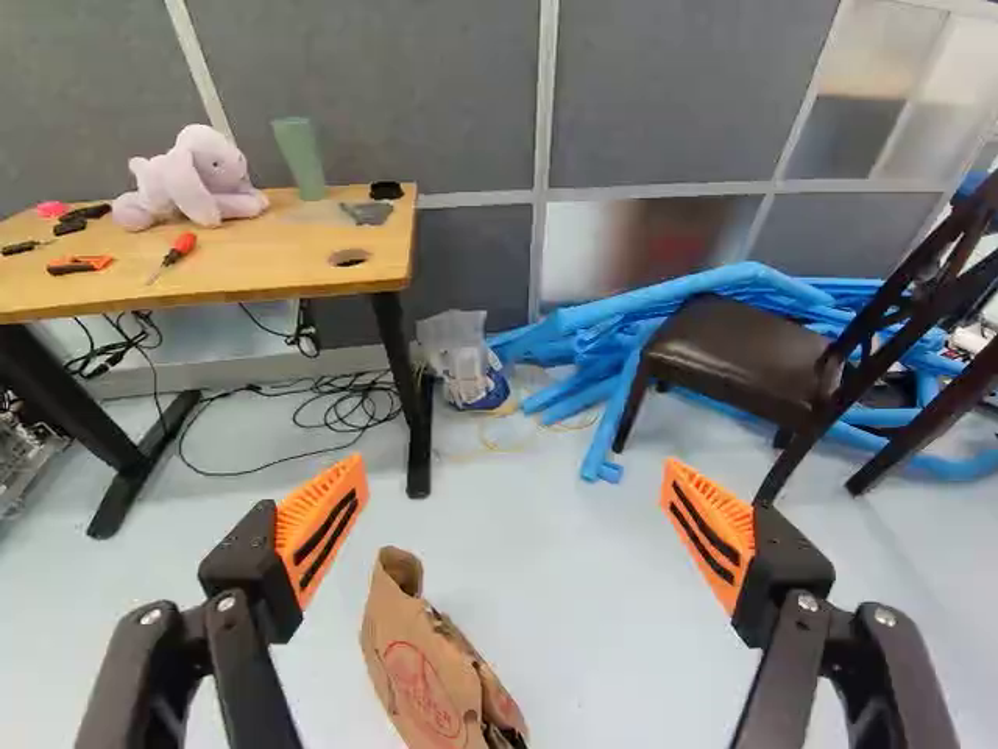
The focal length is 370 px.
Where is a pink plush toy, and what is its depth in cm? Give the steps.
Position in the image: (195, 178)
Opposite edges: (185, 127), (191, 221)
Apparent size = √((191 − 185)² + (221 − 127)²) = 94 px
True size ≈ 18.4 cm
Distance from the camera = focal length × true size / apparent size = 370 × 18.4 / 94 = 72.4 cm
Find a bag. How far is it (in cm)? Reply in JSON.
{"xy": [418, 676], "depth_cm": 62.8}
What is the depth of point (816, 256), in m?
1.534
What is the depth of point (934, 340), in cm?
123.1
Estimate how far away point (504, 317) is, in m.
1.466
